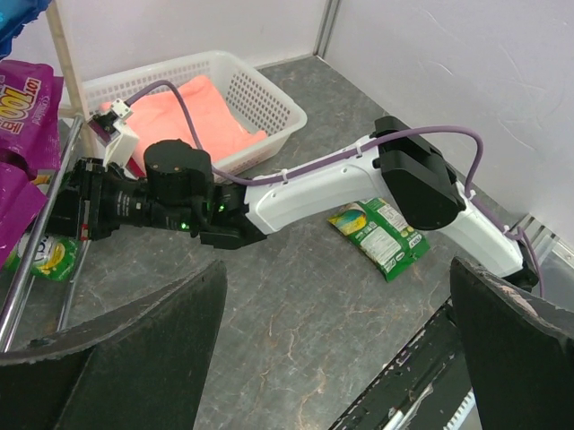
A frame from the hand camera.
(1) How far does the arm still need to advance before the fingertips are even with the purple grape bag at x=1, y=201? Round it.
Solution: approximately 14 centimetres
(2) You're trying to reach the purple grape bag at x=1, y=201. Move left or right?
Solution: left
